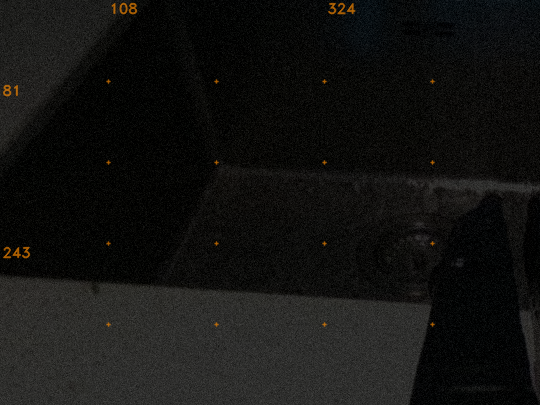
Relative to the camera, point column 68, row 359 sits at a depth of 44.8cm.
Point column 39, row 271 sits 64.0cm from the camera.
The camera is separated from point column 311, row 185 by 88.1cm.
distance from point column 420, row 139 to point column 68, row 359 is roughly 48.2cm
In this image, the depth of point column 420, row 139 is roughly 83.5cm.
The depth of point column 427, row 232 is 80.4cm.
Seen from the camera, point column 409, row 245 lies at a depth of 79.4cm.
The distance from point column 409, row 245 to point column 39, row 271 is 32.9cm.
